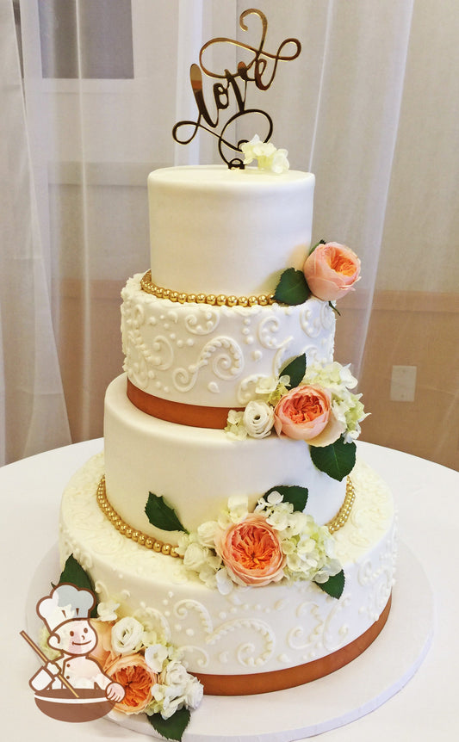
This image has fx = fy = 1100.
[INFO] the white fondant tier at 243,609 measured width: 31 centimeters
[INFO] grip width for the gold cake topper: 10 centimeters
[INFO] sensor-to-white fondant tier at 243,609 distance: 102 centimeters
